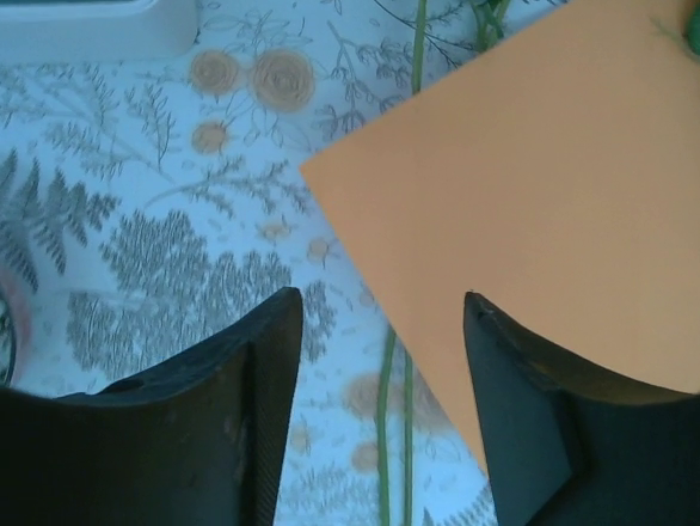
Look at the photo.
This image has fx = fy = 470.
[request] Moving the paper near (566, 179) horizontally to reach the green stem near (380, 421): right or left?
[reply] left
[request] If someone slid the paper near (566, 179) over to the green stem near (380, 421), would it travel up or down in the frame?
[reply] down
[request] If we drive the gripper forward 80 mm, do the fingertips stop short of the point where they'd be even with the paper near (566, 179)?
[reply] yep
